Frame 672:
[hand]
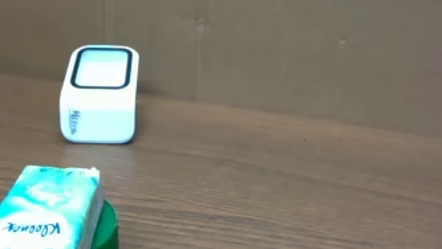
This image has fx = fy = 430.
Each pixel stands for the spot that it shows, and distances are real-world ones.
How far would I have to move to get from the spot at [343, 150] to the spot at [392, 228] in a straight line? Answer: 14.8 cm.
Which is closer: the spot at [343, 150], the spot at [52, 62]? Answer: The spot at [343, 150].
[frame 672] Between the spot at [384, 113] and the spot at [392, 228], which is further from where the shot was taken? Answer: The spot at [384, 113].
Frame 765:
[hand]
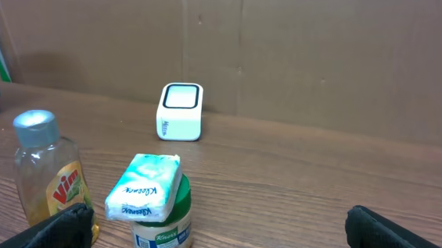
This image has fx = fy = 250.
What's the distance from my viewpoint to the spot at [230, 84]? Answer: 63.6 cm.
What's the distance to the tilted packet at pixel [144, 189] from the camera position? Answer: 22.0 cm.
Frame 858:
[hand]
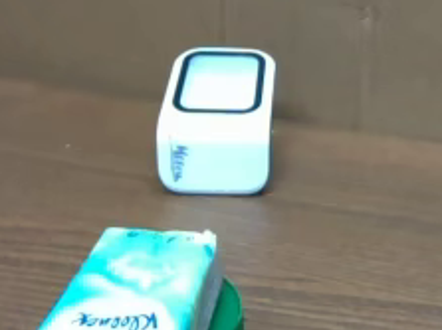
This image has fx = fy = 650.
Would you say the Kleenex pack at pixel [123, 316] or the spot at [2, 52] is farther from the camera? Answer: The spot at [2, 52].
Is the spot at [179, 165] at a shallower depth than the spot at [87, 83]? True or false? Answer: True.
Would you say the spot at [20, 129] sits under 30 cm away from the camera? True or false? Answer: False.
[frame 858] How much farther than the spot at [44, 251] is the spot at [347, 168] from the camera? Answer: 9.8 cm.
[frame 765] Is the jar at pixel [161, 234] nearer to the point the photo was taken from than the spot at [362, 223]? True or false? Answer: False.
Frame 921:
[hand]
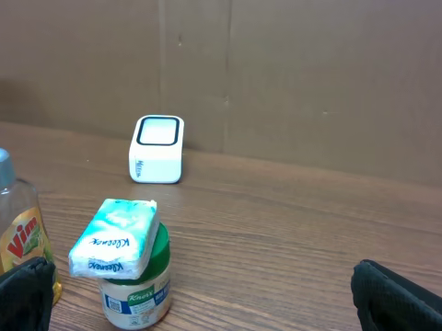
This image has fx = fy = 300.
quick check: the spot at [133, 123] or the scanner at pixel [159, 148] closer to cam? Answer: The scanner at pixel [159, 148].
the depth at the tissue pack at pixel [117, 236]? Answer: 21.9 cm.
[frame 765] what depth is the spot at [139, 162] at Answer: 25.6 cm.
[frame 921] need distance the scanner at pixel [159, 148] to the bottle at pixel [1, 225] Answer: 29.7 cm.
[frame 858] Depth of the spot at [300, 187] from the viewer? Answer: 54.2 cm.
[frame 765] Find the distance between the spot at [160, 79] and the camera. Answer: 69.5 cm.
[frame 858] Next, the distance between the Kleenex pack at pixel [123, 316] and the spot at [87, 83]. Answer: 58.8 cm.
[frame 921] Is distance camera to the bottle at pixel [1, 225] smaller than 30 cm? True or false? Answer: True.
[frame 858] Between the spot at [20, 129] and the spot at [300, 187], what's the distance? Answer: 29.9 cm.
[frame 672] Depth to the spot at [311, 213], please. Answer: 42.8 cm.
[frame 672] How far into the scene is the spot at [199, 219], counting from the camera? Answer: 40.3 cm.
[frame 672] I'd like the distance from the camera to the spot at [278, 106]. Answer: 64.1 cm.
